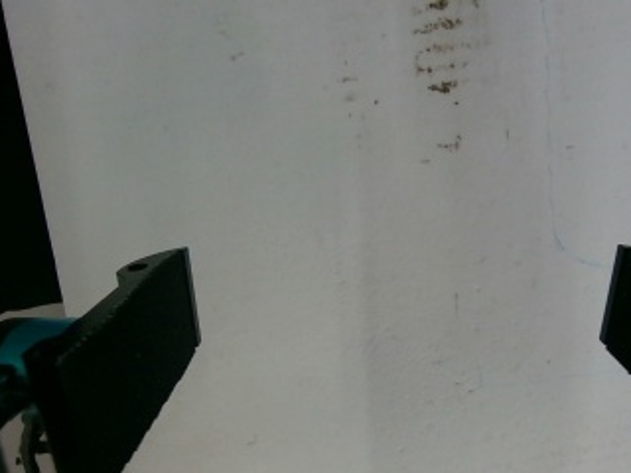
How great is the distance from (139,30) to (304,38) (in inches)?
3.63

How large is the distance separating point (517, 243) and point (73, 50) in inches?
11.05

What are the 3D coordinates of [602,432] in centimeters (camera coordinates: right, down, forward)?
(19.4, 13.3, 27.2)

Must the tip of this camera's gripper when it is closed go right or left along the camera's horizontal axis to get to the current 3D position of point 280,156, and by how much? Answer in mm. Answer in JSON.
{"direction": "left", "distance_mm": 38}

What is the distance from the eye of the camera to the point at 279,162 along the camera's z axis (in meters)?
0.25

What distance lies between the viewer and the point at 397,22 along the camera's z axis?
239 millimetres

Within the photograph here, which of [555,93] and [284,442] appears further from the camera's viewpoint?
[284,442]

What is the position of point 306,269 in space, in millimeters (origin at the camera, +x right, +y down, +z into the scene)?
(-5, 20, 261)

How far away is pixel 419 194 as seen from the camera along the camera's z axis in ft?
0.83

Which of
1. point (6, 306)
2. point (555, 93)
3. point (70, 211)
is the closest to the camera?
point (555, 93)

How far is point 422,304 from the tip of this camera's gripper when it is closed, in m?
0.16

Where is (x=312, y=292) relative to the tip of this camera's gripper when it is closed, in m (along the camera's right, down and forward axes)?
(-0.020, 0.028, 0.152)

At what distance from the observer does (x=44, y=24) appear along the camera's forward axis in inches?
9.79

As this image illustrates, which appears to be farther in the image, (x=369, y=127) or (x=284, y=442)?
(x=284, y=442)

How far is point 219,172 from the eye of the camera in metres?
0.26

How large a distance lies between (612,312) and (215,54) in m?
0.23

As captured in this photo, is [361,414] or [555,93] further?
[361,414]

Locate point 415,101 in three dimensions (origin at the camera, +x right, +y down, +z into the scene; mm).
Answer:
(58, -78, 244)

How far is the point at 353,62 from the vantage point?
24.3cm

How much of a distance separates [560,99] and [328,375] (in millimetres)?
220

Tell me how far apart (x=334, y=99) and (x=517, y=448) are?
255 millimetres

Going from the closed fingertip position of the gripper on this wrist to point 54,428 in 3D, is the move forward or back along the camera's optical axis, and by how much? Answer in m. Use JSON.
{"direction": "back", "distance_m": 0.049}

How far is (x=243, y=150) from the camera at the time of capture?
25.3 centimetres

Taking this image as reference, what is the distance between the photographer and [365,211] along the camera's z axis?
25.5 cm

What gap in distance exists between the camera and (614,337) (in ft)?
0.29

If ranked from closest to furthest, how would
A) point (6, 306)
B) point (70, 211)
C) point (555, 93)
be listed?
point (555, 93)
point (70, 211)
point (6, 306)
